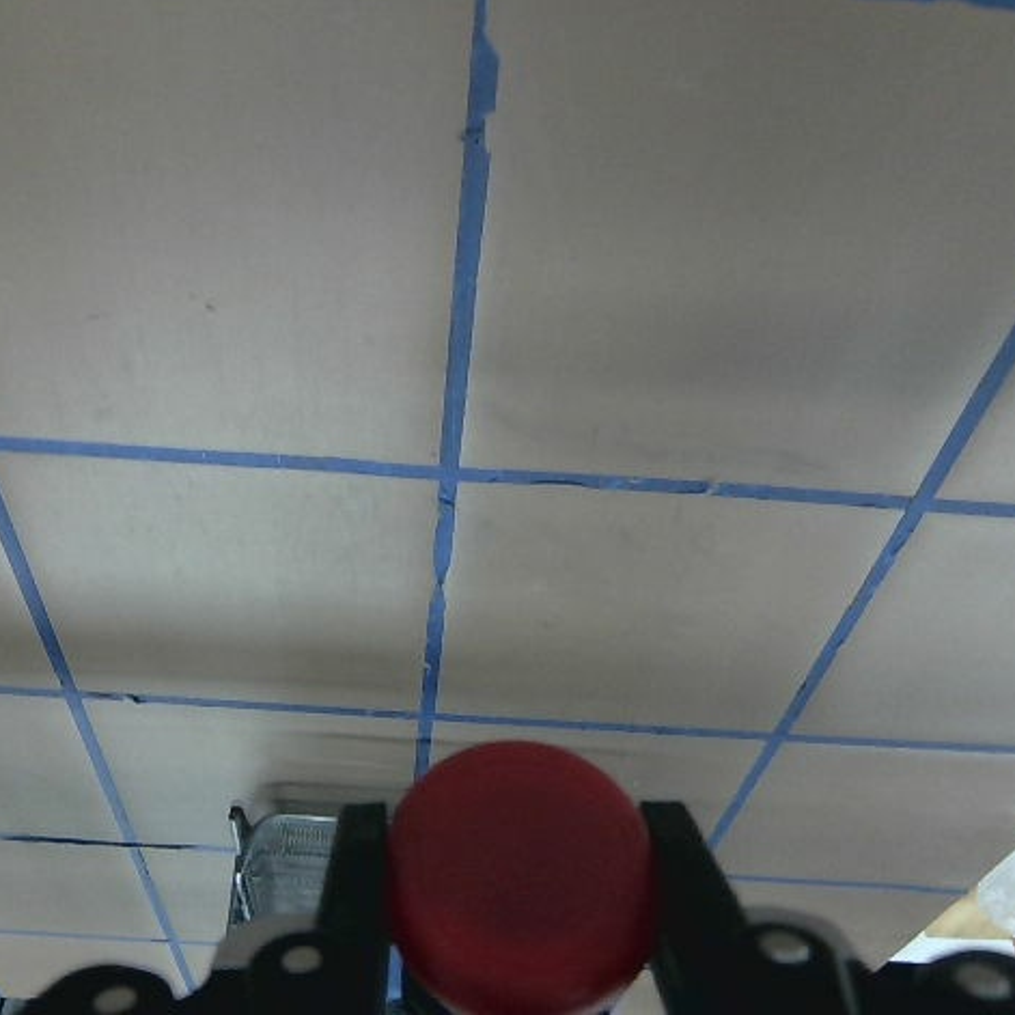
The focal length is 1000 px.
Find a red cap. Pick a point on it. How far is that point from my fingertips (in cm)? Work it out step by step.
Where the fingertips would meet: at (510, 860), depth ≈ 16.0 cm
Red cap: at (520, 852), depth ≈ 13.2 cm
Ahead = object depth − fingertip depth = 13.2 − 16.0 = -2.8 cm
Right of the fingertips ≈ -0.1 cm
Down from the fingertips ≈ -1.1 cm
Total distance = √(ahead² + right² + down²) = √((-2.8)² + (-0.1)² + (-1.1)²) = 3.0 cm
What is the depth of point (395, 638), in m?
0.613
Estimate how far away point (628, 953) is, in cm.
12.6
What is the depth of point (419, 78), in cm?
35.6
